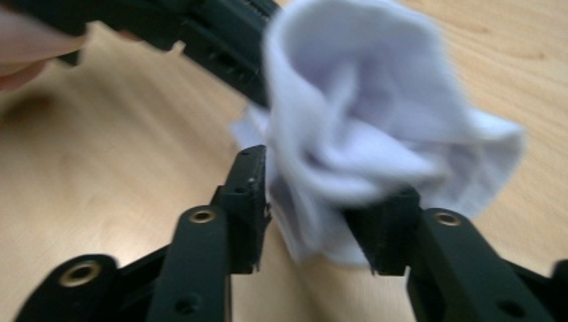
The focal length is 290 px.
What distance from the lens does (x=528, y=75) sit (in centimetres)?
15.8

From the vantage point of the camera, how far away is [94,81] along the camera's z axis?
0.167m

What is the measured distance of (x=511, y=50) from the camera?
168 mm

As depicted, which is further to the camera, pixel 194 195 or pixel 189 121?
pixel 189 121

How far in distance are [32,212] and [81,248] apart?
0.104 ft

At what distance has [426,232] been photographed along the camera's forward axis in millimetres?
62

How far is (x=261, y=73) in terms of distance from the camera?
97mm

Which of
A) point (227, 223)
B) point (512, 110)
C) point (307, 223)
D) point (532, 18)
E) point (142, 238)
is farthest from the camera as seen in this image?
point (532, 18)

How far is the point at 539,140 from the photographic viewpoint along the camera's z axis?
138mm

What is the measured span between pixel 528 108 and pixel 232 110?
0.152m

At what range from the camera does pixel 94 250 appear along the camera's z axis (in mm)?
119

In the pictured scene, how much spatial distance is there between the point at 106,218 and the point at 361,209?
10.9cm

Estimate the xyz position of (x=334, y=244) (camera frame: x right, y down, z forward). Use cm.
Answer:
(1.8, 2.9, 10.1)

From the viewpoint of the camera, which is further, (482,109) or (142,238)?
(482,109)

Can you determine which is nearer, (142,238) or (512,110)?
(142,238)

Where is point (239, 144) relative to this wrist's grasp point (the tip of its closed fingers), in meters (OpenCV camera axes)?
(-0.030, -0.014, 0.026)

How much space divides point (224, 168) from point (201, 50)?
0.190 feet

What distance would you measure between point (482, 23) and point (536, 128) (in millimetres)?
80

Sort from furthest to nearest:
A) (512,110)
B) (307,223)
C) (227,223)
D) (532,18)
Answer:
(532,18) > (512,110) > (307,223) > (227,223)

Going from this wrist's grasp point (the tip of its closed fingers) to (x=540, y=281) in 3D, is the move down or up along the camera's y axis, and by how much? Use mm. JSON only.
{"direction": "down", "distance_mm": 17}

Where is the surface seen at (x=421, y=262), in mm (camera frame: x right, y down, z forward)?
(31, 23, 64)

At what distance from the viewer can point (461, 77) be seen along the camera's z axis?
0.522 feet

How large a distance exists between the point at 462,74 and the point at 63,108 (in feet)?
0.722

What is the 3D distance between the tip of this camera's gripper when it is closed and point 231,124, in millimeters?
55

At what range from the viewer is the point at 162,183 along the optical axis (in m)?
0.133

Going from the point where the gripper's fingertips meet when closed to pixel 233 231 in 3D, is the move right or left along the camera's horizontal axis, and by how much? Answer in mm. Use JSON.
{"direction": "left", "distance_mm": 21}

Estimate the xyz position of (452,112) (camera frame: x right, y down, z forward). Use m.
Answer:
(0.045, -0.013, 0.077)
